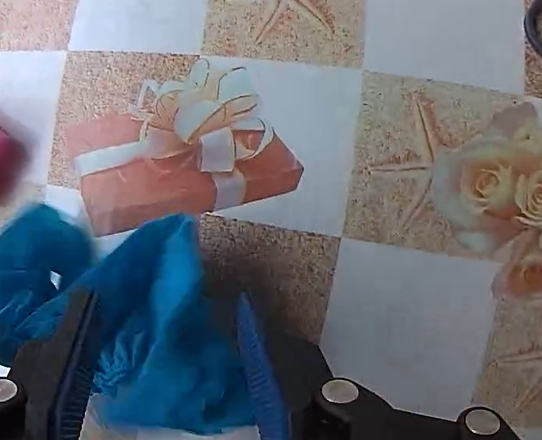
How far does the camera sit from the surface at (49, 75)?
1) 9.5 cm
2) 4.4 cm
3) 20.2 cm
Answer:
3
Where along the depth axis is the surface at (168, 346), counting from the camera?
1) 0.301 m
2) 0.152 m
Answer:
2
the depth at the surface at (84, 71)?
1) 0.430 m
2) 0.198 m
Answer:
2
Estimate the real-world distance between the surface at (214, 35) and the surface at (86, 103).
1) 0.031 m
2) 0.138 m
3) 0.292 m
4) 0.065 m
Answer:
4
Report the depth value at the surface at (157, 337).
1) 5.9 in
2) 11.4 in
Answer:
1
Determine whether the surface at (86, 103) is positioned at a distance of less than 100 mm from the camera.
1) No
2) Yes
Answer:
1
